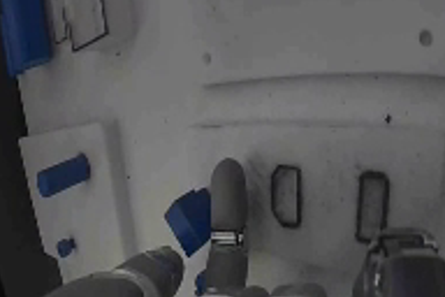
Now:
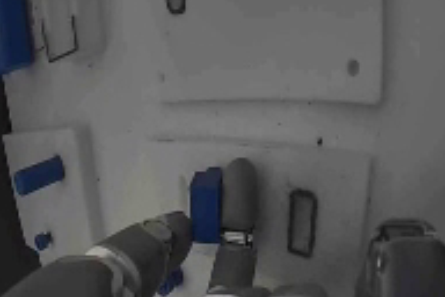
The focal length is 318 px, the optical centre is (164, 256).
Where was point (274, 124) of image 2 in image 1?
[336, 102]
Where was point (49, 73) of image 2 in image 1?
[71, 66]
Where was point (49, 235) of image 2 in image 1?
[72, 241]
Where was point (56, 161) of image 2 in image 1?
[81, 159]
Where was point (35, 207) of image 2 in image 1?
[57, 211]
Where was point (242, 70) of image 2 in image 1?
[302, 44]
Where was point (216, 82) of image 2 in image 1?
[273, 58]
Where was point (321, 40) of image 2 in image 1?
[389, 10]
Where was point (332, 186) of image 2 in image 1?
[404, 166]
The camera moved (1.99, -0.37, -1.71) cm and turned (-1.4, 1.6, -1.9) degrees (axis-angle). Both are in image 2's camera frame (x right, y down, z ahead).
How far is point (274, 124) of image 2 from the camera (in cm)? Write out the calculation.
In image 1: (336, 102)
Lens distortion: too large to triangulate
Depth ~ 12.8 cm
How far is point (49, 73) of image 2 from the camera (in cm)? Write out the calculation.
In image 1: (71, 66)
Lens distortion: too large to triangulate
Depth ~ 23.0 cm
